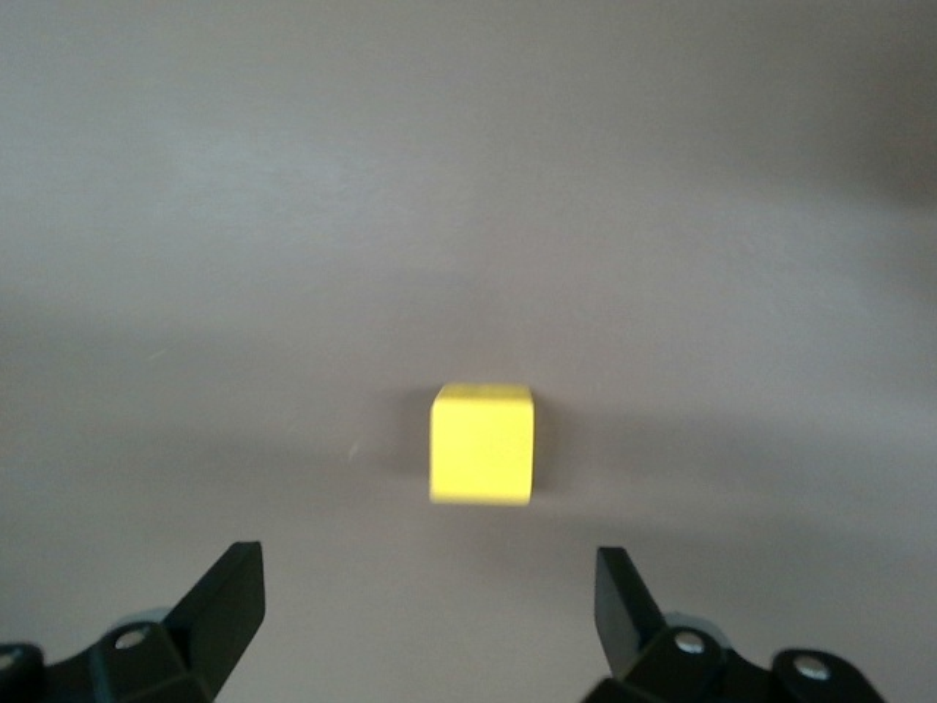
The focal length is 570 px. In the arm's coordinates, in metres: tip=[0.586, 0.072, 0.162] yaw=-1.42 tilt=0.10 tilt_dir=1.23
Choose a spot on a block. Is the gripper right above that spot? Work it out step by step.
Block: pixel (479, 423)
Where the gripper would land: (467, 461)
Offset right in the picture: about 0.006 m
Offset up in the picture: about 0.019 m
Picture right, in the arm's axes = (cos(yaw), sin(yaw)) = (cos(-1.42), sin(-1.42)) = (0.150, -0.989)
Picture up, in the arm's axes = (-sin(yaw), cos(yaw)) = (0.989, 0.150)
Move = offset right * picture right + offset up * picture up = 0.006 * (0.150, -0.989) + 0.019 * (0.989, 0.150) = (0.020, -0.003) m
Target = tip + move = (0.586, 0.072) + (0.020, -0.003) = (0.606, 0.069) m
Distance to move = sqrt(0.020^2 + (-0.003)^2) = 0.02022 m
Lined up (within 0.02 m)? 0.02022 >= 0.02, so no
